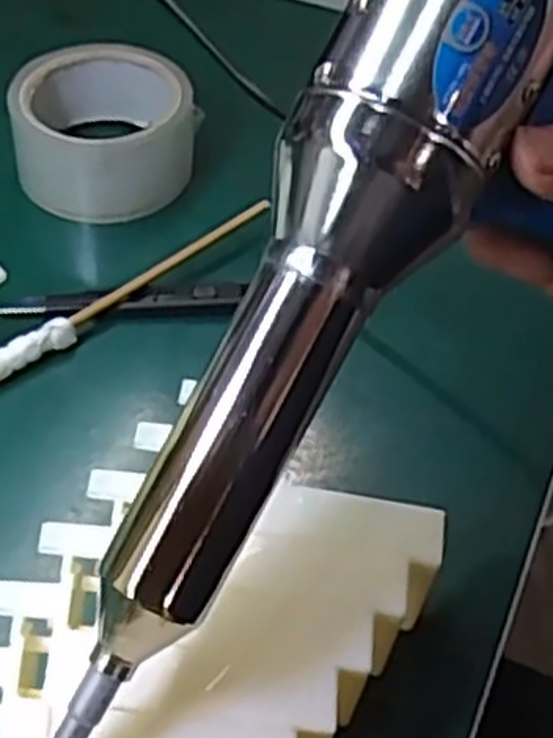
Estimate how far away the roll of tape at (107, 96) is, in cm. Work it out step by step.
Edges: (9, 116), (203, 116)
Actual size ≈ 10.2 cm
Size in the image = 203 - 9 = 194 px
Focal length ≈ 1000 px
Depth = focal length * actual size / size in the image = 1000 * 10.2 / 194 = 52.6 cm
